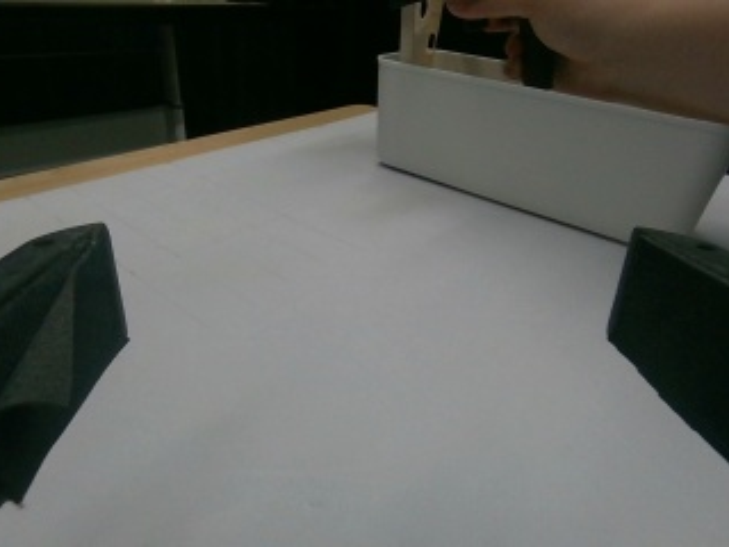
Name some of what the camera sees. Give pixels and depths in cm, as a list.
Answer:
- long white bin [543,142]: 37.0 cm

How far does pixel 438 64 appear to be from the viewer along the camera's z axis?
489mm

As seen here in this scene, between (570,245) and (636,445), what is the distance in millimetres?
186

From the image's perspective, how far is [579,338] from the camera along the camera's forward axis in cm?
27.0

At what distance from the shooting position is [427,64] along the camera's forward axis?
479mm

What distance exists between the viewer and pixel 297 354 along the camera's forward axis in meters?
0.237

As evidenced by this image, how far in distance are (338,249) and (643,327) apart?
0.254m

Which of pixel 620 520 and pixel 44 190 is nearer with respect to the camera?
pixel 620 520

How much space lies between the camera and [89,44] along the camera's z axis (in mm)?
1543

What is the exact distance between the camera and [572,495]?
0.185 m

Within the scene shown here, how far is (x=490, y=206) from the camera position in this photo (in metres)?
0.417

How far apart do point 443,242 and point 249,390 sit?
19.0 centimetres

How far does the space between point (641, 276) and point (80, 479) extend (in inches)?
7.26

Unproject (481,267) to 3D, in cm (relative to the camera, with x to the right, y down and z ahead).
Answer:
(7.6, -0.4, 32.7)

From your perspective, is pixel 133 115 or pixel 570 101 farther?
pixel 133 115

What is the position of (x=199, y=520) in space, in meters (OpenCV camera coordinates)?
(-0.055, 0.082, 0.162)

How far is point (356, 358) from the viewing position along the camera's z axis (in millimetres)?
239

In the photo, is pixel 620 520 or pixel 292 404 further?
pixel 292 404
